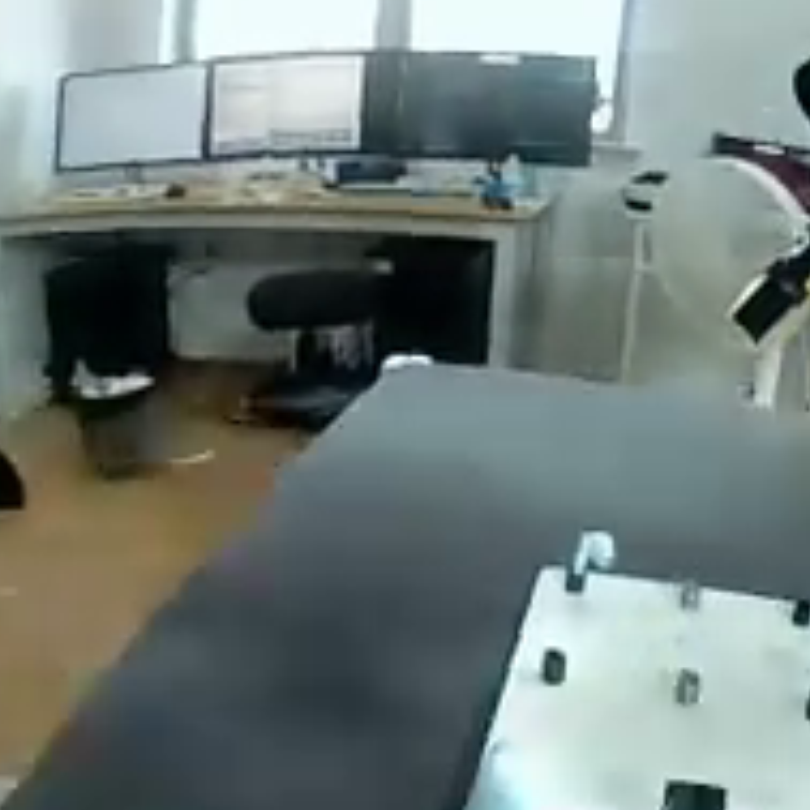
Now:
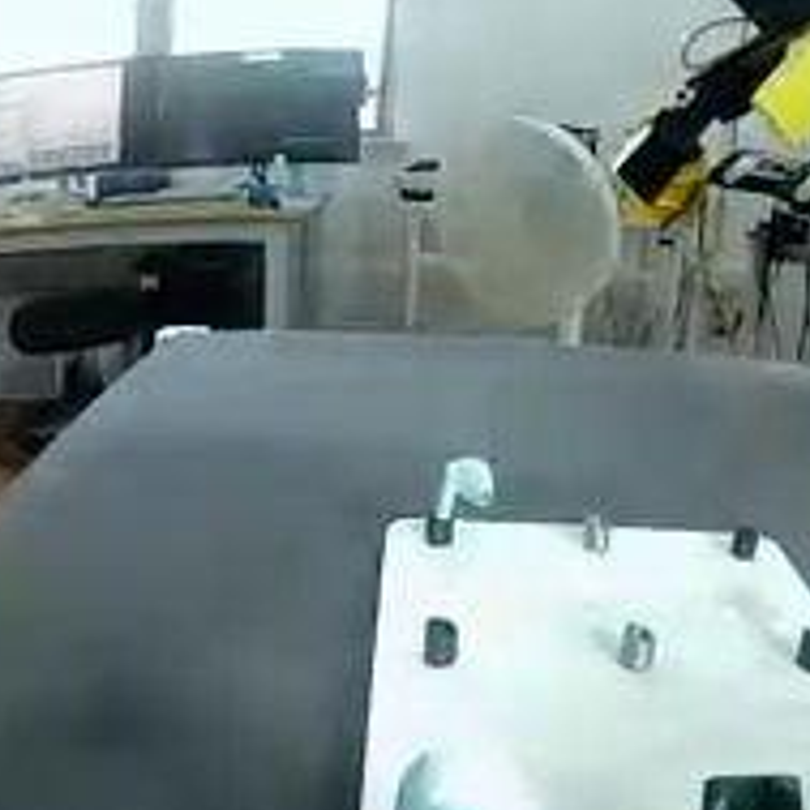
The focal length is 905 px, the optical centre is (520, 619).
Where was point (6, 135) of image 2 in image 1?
[248, 113]
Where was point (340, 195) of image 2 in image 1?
[570, 197]
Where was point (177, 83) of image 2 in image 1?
[416, 78]
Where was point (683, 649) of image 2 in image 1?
[725, 692]
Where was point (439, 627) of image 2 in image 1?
[553, 656]
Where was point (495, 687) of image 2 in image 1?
[585, 703]
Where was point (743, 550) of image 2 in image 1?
[801, 618]
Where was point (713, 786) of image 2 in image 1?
[671, 788]
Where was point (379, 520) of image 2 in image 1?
[534, 565]
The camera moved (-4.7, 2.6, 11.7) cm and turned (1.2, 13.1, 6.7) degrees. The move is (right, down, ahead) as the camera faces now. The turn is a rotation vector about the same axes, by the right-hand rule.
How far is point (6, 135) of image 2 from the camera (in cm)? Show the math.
Same point in image 1: (248, 113)
Lens distortion: too large to triangulate
Depth ≈ 188.6 cm
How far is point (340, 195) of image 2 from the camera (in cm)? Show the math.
Same point in image 1: (570, 197)
Lens distortion: too large to triangulate
Depth ≈ 232.8 cm
